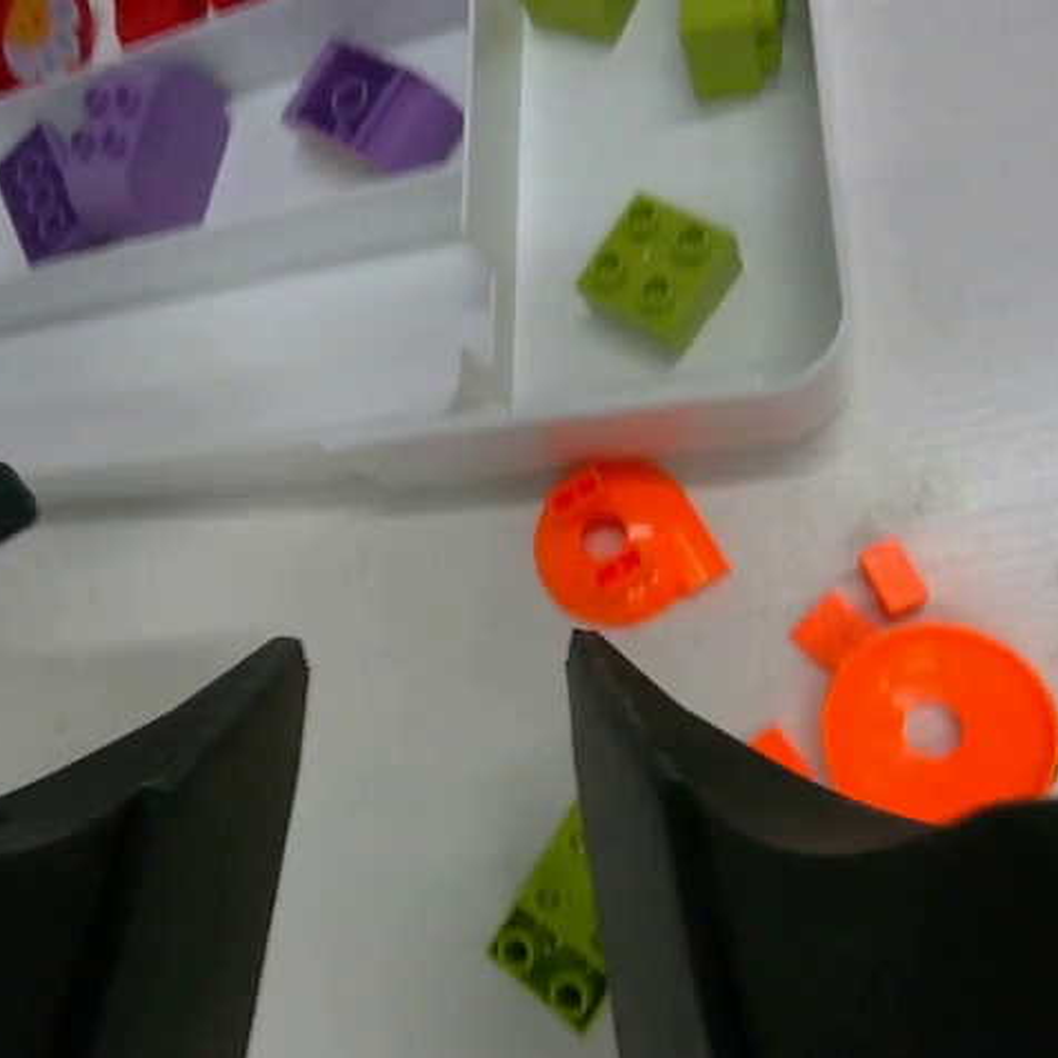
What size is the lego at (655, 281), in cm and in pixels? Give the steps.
Physical size ≈ 3.3 cm
Endpoints: (626, 324), (699, 218)
Size in pixels = √((699 - 626)² + (324 - 218)²) = 129 px
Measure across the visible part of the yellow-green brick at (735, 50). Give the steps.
Physical size ≈ 2.7 cm
Endpoints: (683, 50), (781, 50)
Size in pixels = 781 - 683 = 98 px
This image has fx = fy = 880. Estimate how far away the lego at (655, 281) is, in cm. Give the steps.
Distance = focal length × physical size / size in pixels = 880 × 3.3 / 129 = 22.5 cm
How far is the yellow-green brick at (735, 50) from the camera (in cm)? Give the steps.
Distance = focal length × physical size / size in pixels = 880 × 2.7 / 98 = 24.2 cm
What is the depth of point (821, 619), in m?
0.221
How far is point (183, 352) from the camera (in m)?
0.323
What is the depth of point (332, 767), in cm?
27.1
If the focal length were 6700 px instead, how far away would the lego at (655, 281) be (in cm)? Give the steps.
Distance = focal length × physical size / size in pixels = 6700 × 3.3 / 129 = 171.4 cm
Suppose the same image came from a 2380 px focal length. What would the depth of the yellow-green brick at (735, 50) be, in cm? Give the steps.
Distance = focal length × physical size / size in pixels = 2380 × 2.7 / 98 = 65.6 cm
